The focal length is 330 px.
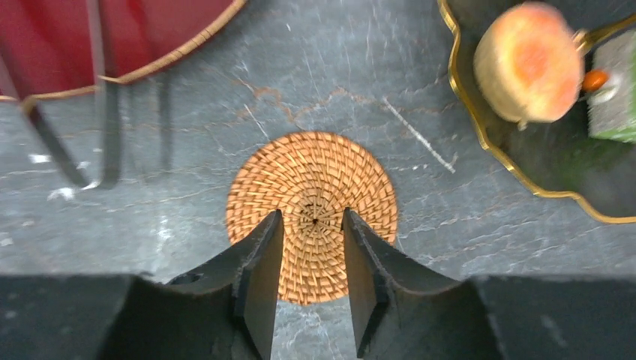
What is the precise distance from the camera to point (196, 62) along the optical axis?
0.198 m

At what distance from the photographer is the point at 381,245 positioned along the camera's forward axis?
101 millimetres

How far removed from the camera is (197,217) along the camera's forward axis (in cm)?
19.8

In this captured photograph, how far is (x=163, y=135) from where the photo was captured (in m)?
0.196

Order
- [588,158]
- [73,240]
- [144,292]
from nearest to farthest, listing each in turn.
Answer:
1. [144,292]
2. [73,240]
3. [588,158]

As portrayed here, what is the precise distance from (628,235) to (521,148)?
126mm

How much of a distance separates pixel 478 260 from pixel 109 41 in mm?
271

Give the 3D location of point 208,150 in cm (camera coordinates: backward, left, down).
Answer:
(-19.9, 6.7, -1.9)

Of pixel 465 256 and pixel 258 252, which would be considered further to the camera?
pixel 465 256

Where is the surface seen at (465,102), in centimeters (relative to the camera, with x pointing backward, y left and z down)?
(-17.9, -8.2, -4.4)

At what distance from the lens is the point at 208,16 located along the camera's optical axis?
0.196 m

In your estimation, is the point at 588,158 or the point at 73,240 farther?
the point at 588,158

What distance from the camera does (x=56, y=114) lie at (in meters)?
0.189

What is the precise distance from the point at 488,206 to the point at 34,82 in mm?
292

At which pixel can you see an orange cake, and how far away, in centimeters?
(529,62), 16.9 centimeters

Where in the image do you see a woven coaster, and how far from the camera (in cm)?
[311, 187], 20.4 cm

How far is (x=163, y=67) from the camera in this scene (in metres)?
0.196

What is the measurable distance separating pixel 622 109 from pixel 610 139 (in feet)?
0.092

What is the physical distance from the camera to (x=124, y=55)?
0.190 metres
